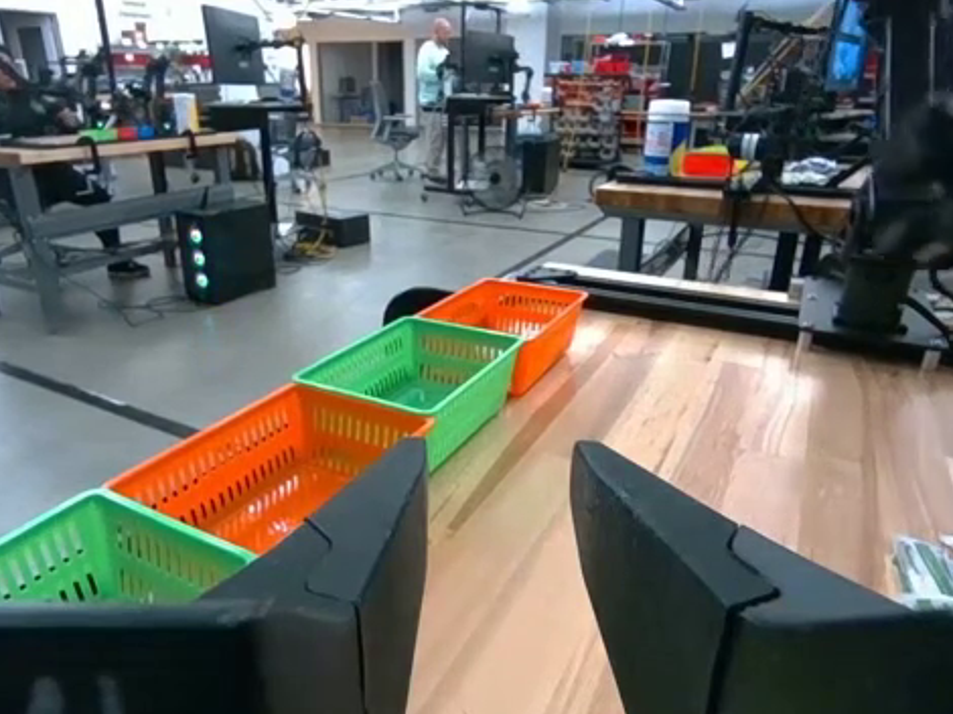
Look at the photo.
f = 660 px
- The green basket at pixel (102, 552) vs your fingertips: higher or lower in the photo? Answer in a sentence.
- In the photo, the green basket at pixel (102, 552) appears lower than the fingertips.
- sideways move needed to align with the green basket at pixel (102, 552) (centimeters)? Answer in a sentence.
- Seen from the wrist camera, the green basket at pixel (102, 552) is offset from the fingertips by 18.2 cm to the left.
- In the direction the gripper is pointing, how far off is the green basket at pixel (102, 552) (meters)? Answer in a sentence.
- Projected onto the approach axis, the distance from the fingertips to the green basket at pixel (102, 552) comes to 0.173 m.
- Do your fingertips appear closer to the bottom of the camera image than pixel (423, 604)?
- No.
